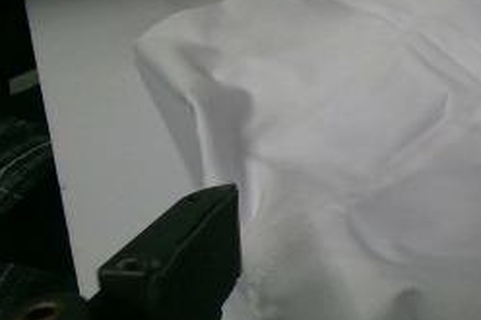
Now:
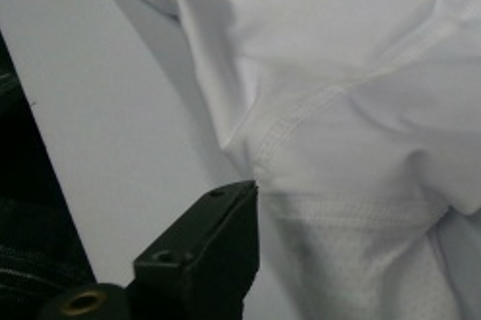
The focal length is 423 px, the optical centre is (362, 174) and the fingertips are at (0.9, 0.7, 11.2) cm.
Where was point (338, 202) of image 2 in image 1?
out of view
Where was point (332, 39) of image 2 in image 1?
[341, 141]
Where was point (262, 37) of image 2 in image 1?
[275, 136]
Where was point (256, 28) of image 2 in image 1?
[271, 125]
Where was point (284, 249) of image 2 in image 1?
out of view
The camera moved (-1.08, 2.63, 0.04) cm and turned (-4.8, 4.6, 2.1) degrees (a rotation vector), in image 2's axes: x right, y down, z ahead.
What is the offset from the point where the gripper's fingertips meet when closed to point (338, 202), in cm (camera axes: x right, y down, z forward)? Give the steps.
Match in image 1: out of view, so can't triangulate
Depth ≈ 10.7 cm
Right of the camera = (x - centre x) × depth / focal length = (338 - 362) × 10.7 / 423 = -0.6 cm
Down from the camera = (y - centre y) × depth / focal length = (202 - 174) × 10.7 / 423 = 0.7 cm
From the fingertips = (right, down, depth) - fingertips = (-0.6, 0.7, 10.7) - (0.9, 0.7, 11.2) = (-1.5, 0.0, -0.5) cm
If I closed now, would that point be between the fingertips? yes
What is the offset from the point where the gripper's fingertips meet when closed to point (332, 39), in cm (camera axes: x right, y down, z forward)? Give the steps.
Match in image 1: (341, 141)
Lens distortion: small
Without the rotation = (341, 141) rotated by (4.8, -4.6, -2.1) degrees = (304, 106)
Disparity in y = 106 - 39 = 67 px
Pixels from centre = 106 - 174 = -68 px
Depth = (focal length × move down - pixels from centre × move ahead) / disparity = (423 × 2.63 - (-68) × 0.04) / 67 = (1112.49 - (-2.72)) / 67 = 1115.21 / 67 = 16.6 cm
Right of the camera = (x - centre x) × depth / focal length = (332 - 362) × 16.6 / 423 = -1.2 cm
Down from the camera = (y - centre y) × depth / focal length = (39 - 174) × 16.6 / 423 = -5.3 cm
From the fingertips = (right, down, depth) - fingertips = (-1.2, -5.3, 16.6) - (0.9, 0.7, 11.2) = (-2.1, -6.0, 5.4) cm
If I closed now, would that point be between the fingertips? no
